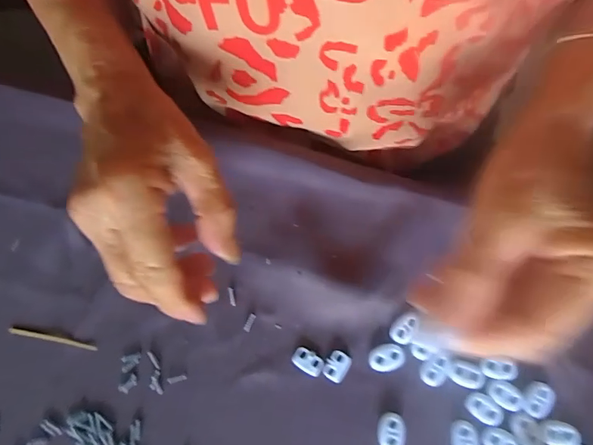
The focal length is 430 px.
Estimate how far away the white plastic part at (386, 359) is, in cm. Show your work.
Edge pixels: (368, 358), (405, 358)
Actual size ≈ 2.5 cm
Apparent size = 405 − 368 = 37 px
Distance = focal length × actual size / apparent size = 430 × 2.5 / 37 = 29.1 cm
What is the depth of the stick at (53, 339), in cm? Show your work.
Edge pixels: (8, 328), (97, 347)
Actual size ≈ 6.0 cm
Apparent size = √((97 − 8)² + (347 − 328)²) = 91 px
Distance = focal length × actual size / apparent size = 430 × 6.0 / 91 = 28.4 cm
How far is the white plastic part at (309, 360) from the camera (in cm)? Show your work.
Edge pixels: (293, 352), (321, 370)
Actual size ≈ 2.2 cm
Apparent size = √((321 − 293)² + (370 − 352)²) = 33 px
Distance = focal length × actual size / apparent size = 430 × 2.2 / 33 = 28.7 cm
